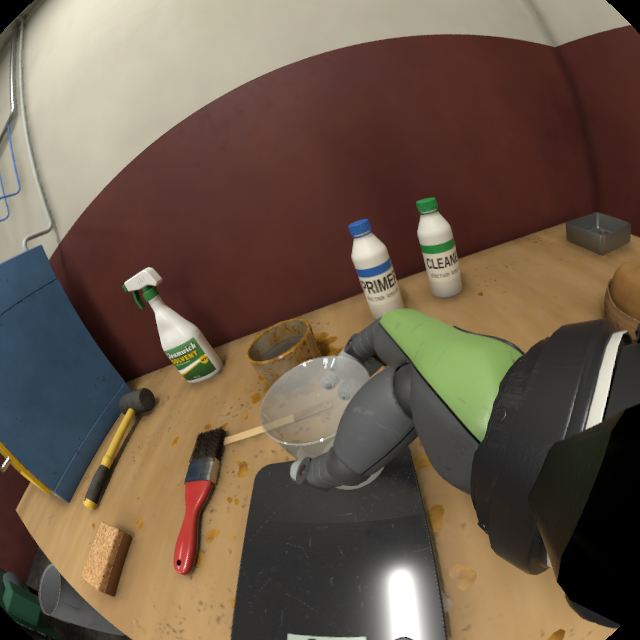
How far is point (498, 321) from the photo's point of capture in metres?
0.31

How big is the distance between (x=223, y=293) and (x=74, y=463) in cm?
58.0

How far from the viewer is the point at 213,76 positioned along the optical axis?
336 millimetres

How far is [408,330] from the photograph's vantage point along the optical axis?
0.10 metres

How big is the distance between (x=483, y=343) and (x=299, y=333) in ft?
1.27

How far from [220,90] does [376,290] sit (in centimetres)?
52.1

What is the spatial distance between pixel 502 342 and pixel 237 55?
649 mm

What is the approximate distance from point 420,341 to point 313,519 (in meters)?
0.20

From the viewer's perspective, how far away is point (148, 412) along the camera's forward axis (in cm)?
49.2

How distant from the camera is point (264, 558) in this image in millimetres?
156

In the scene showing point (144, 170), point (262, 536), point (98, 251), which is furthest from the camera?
point (98, 251)

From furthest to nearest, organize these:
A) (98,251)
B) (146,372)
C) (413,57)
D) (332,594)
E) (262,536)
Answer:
(146,372), (98,251), (413,57), (262,536), (332,594)

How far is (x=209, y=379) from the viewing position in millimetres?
514

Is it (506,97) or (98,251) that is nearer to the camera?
(506,97)

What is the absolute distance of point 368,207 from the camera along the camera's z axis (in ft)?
1.59

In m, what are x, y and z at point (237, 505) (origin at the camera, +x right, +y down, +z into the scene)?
(-0.095, 0.213, 0.233)

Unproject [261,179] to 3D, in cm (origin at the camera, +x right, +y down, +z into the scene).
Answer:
(-11.7, -28.1, 45.7)

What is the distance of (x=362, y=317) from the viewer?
483 mm

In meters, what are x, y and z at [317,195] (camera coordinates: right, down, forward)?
(-0.005, -0.248, 0.474)

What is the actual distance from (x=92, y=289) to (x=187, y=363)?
455 mm

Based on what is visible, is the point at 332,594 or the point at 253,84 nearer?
the point at 332,594

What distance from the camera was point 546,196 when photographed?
0.43 m

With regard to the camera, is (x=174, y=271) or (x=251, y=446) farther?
(x=174, y=271)
